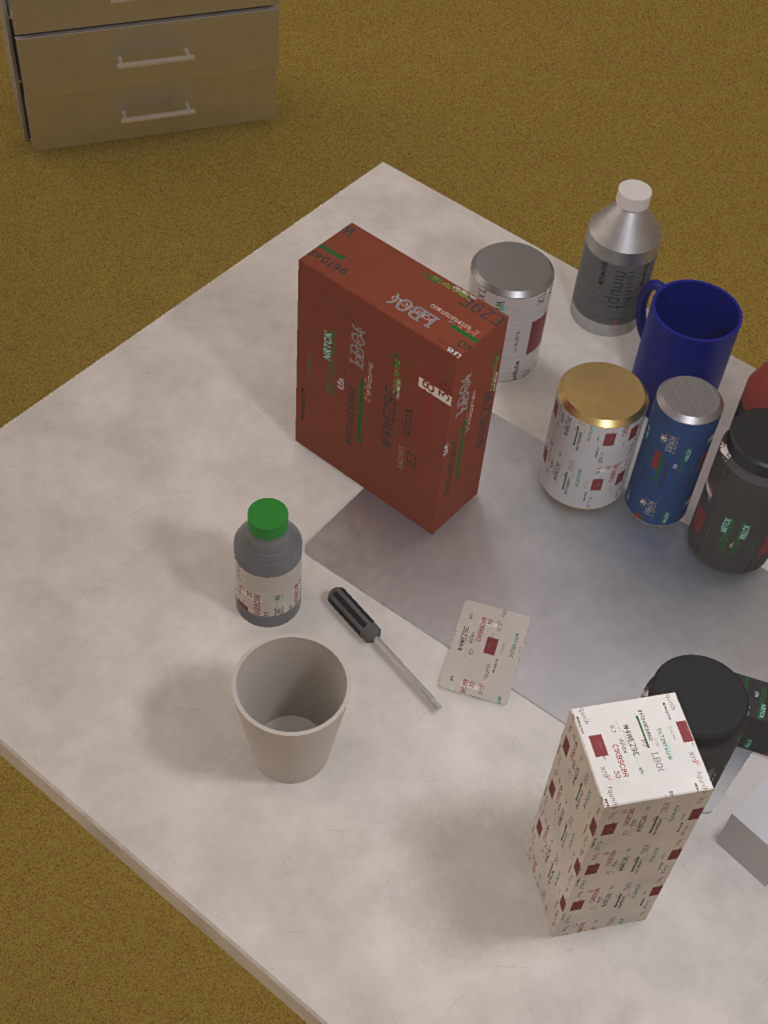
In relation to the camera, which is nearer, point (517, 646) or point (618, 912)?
point (618, 912)

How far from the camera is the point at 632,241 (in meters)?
1.225

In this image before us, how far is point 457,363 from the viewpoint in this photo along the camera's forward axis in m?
0.983

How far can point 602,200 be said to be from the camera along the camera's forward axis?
292.8 centimetres

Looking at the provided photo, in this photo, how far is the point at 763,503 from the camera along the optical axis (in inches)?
41.46

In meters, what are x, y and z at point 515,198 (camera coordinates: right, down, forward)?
(0.280, -0.669, 2.914)

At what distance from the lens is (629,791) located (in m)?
0.786

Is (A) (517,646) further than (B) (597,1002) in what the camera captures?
Yes

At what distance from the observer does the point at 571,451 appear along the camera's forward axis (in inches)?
43.84

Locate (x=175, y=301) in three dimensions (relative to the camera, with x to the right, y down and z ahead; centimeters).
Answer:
(-40.4, -40.8, 264.7)

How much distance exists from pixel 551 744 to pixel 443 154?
7.203ft

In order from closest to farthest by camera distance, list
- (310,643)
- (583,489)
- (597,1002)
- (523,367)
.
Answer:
(597,1002)
(310,643)
(583,489)
(523,367)

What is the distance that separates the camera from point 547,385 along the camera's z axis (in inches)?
49.61

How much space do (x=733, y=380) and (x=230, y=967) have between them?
1061mm

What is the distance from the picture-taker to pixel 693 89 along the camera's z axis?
3216 mm

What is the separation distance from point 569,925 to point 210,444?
51.3 cm

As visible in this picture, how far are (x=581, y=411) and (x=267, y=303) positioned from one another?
1.208ft
